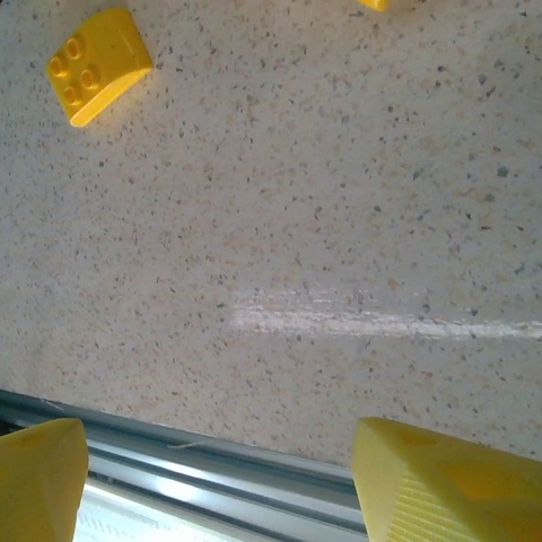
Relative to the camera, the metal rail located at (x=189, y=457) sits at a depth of 32.5 centimeters.
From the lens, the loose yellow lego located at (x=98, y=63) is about 21.6 centimeters away.
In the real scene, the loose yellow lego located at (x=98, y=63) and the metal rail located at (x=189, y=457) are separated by 26.5 centimeters, point to point.
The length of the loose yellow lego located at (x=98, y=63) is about 5.6 centimeters.
